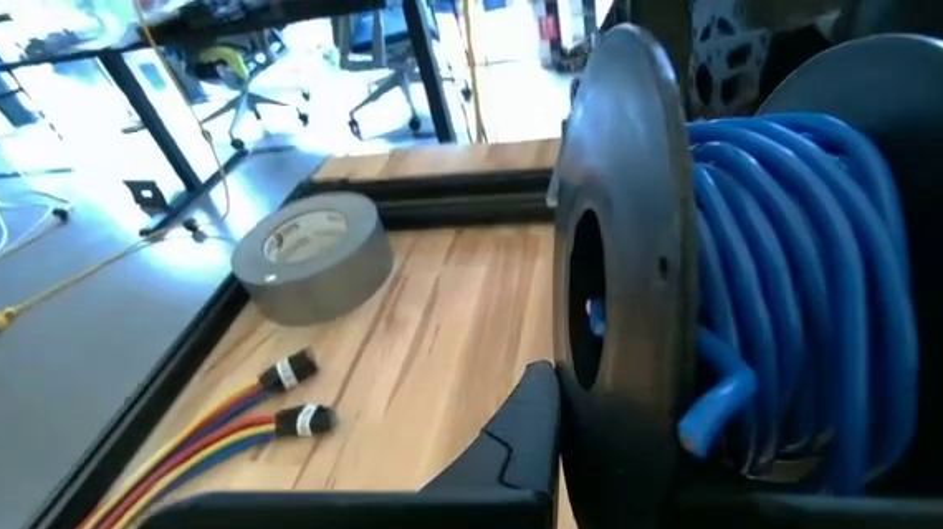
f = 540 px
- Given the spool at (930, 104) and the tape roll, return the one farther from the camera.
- The tape roll.
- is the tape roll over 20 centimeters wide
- No.
